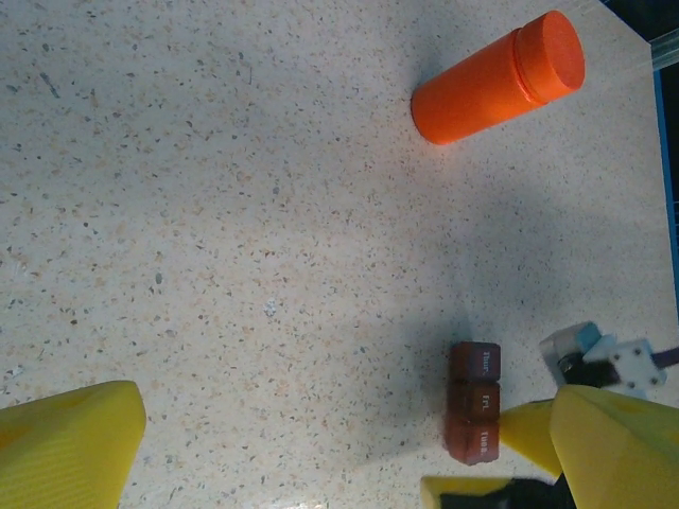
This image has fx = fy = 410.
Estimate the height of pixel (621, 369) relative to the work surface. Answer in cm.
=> 13.5
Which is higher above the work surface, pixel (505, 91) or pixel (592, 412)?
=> pixel (592, 412)
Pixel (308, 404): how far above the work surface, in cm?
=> 0.0
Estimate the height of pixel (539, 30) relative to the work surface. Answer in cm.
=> 10.7
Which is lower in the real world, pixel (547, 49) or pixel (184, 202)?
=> pixel (184, 202)
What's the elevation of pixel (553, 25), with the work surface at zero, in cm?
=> 11.0
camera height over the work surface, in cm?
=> 22.5
